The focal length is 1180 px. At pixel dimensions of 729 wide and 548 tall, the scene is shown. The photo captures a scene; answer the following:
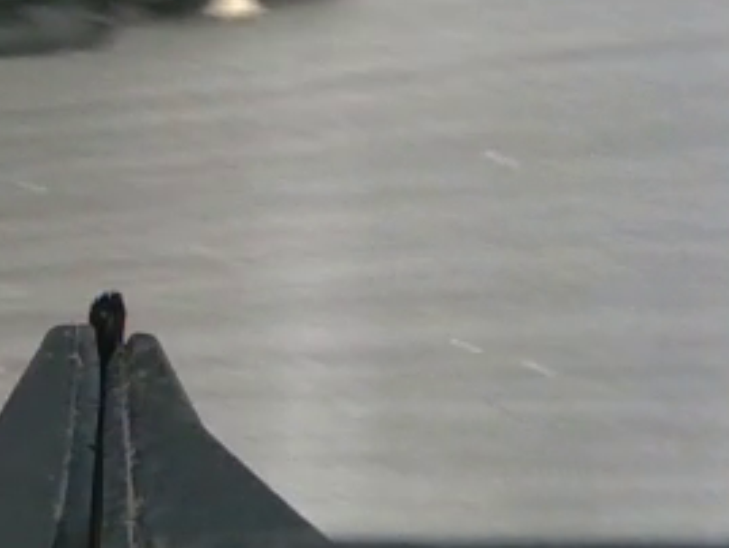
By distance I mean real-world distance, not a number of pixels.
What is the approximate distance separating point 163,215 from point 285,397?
0.072 m

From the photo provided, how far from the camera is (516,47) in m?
0.375

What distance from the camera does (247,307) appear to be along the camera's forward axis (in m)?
0.369

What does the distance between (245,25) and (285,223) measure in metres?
0.071

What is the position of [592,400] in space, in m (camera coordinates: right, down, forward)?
(0.061, 0.035, 0.349)

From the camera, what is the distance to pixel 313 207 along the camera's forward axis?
1.224ft

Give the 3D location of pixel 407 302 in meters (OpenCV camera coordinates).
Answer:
(0.011, 0.008, 0.362)

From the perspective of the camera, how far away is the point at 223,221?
1.234 feet

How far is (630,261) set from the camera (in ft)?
1.167

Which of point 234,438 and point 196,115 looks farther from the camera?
point 196,115

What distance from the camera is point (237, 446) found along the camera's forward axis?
0.360 meters

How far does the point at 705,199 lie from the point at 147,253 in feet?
0.546

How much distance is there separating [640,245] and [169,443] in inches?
10.68

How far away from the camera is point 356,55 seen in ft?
1.254

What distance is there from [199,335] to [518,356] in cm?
9.6

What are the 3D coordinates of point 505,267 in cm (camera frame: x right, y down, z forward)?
(3.9, -0.2, 36.0)

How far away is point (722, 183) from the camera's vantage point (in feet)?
1.170

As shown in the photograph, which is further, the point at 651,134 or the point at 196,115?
the point at 196,115

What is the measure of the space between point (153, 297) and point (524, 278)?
114 mm

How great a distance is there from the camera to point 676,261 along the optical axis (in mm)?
354
